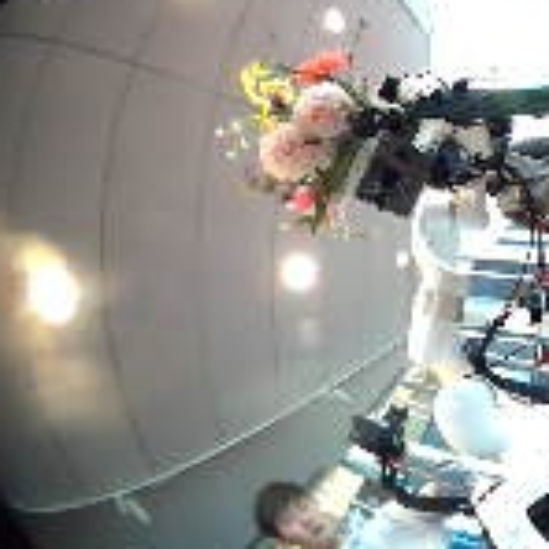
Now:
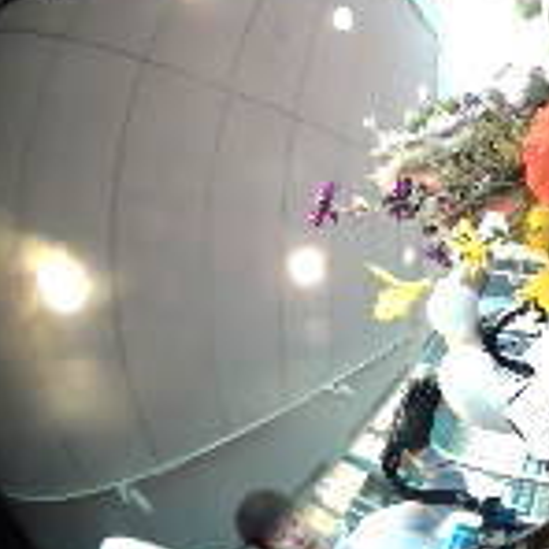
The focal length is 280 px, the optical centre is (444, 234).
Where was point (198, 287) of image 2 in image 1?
[191, 293]
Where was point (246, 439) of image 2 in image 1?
[243, 445]
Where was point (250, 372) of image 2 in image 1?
[245, 377]
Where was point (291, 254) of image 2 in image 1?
[284, 256]
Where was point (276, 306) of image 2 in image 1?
[270, 307]
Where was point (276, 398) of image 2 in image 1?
[274, 401]
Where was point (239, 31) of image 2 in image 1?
[229, 32]
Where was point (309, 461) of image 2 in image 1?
[309, 464]
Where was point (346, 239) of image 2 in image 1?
[340, 241]
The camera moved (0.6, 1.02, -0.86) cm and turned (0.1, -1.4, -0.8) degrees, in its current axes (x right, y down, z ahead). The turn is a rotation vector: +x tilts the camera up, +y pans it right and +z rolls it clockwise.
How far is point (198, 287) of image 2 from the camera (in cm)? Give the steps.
In image 1: (191, 293)
Lens distortion: too large to triangulate
Depth by eye ≈ 130.4 cm
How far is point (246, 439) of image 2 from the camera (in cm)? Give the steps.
In image 1: (243, 445)
Lens distortion: too large to triangulate
Depth by eye ≈ 153.8 cm
